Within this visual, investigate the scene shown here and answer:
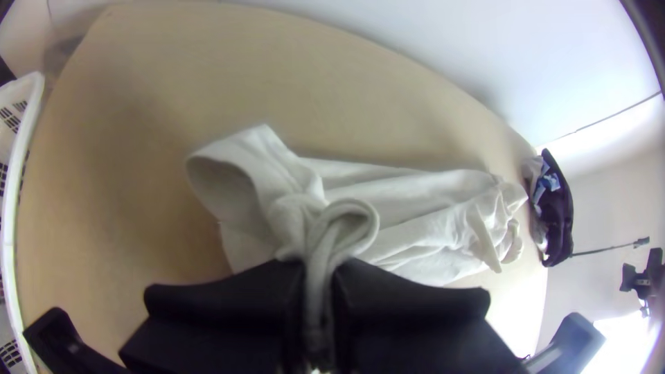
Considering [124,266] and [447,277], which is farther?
[447,277]

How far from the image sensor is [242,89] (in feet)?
0.78

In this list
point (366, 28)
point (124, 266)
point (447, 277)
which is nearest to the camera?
point (124, 266)

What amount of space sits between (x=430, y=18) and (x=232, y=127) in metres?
0.46

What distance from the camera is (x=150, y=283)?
169 millimetres

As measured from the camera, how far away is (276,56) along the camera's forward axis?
0.860 feet

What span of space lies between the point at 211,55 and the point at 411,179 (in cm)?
27.7

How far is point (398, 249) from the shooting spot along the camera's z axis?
0.22 m

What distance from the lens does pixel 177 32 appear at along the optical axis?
22.1cm

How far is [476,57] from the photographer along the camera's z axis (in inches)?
16.73

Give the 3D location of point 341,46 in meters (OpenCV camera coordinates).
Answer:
(0.038, -0.215, 0.305)

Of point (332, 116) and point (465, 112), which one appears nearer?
point (332, 116)

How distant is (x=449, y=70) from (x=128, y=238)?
720mm

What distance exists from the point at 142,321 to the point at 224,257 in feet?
0.36

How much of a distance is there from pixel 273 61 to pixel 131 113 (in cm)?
17.7

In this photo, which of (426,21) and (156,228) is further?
(426,21)

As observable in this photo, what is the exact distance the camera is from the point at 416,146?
0.31 metres

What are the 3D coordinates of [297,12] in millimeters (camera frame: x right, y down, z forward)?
(-37, -363, 383)

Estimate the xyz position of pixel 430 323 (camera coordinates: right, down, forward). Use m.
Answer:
(0.024, 0.027, 0.040)

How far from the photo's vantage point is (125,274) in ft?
0.53

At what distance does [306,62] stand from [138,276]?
30.8 cm

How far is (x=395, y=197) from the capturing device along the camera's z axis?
0.24 meters

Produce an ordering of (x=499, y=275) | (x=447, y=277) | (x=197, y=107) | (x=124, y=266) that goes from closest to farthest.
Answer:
(x=124, y=266) < (x=197, y=107) < (x=447, y=277) < (x=499, y=275)
